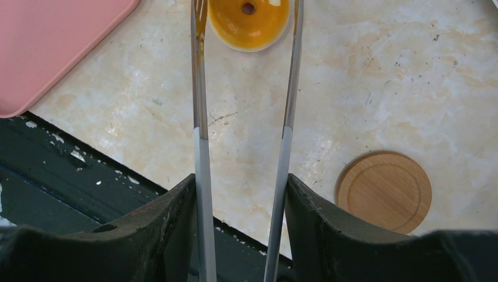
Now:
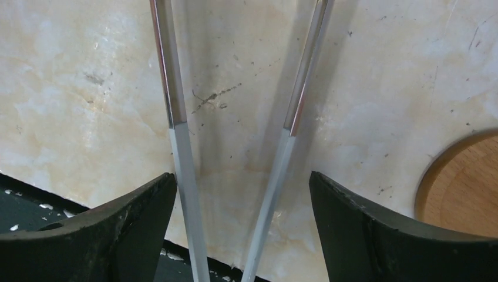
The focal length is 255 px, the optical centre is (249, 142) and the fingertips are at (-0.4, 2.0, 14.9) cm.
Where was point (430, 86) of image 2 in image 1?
[344, 123]
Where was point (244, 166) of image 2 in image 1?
[235, 159]
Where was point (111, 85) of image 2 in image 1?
[166, 106]
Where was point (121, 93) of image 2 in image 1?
[170, 111]
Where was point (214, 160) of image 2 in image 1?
[218, 154]
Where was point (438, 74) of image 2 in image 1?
[349, 116]
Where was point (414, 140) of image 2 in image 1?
[335, 153]
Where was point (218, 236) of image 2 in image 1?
[216, 200]
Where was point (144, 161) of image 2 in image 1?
[178, 151]
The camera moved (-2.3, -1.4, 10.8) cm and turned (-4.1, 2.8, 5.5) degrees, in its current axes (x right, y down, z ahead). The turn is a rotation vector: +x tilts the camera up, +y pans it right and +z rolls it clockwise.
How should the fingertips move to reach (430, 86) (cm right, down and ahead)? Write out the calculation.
In image 1: (344, 123)
Lens distortion: small
Without the rotation = (344, 123) rotated by (4.1, -2.8, -5.5) degrees = (328, 97)
Disparity in x = 328 − 430 = -102 px
Pixels from centre = 328 − 249 = 79 px
Depth = (focal length × move right − pixels from centre × move ahead) / disparity = (255 × (-2.3) − 79 × 10.8) / (-102) = (-586.5 − 853.2) / (-102) = -1439.7 / (-102) = 14.1 cm
Right of the camera ≈ 10.2 cm
Down from the camera ≈ -3.2 cm
From the fingertips = (right, down, depth) − fingertips = (10.2, -3.2, 14.1) − (-0.4, 2.0, 14.9) = (10.6, -5.2, -0.8) cm
If I closed now, would that point be between the fingertips? no
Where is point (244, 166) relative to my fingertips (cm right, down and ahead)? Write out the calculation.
In image 1: (235, 159)
Lens distortion: small
Without the rotation = (235, 159) rotated by (4.1, -2.8, -5.5) degrees = (223, 143)
Disparity in y = 143 − 166 = -23 px
Pixels from centre = 143 − 142 = 1 px
Depth = (focal length × move down − pixels from centre × move ahead) / disparity = (255 × (-1.4) − 1 × 10.8) / (-23) = (-357 − 10.8) / (-23) = -367.8 / (-23) = 16.0 cm
Right of the camera = (x − centre x) × depth / focal length = (244 − 249) × 16.0 / 255 = -0.3 cm
Down from the camera = (y − centre y) × depth / focal length = (166 − 142) × 16.0 / 255 = 1.5 cm
From the fingertips = (right, down, depth) − fingertips = (-0.3, 1.5, 16.0) − (-0.4, 2.0, 14.9) = (0.1, -0.5, 1.1) cm
If I closed now, would that point be between the fingertips? maybe
